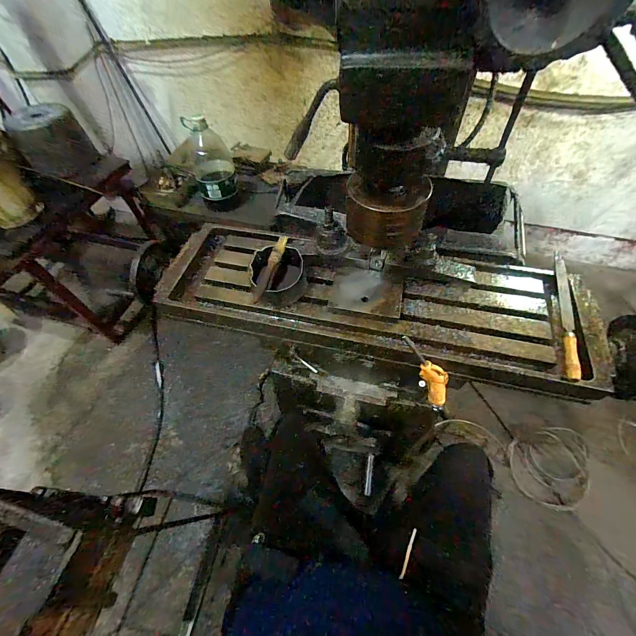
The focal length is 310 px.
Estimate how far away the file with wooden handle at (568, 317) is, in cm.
54.5
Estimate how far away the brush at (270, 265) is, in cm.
57.7
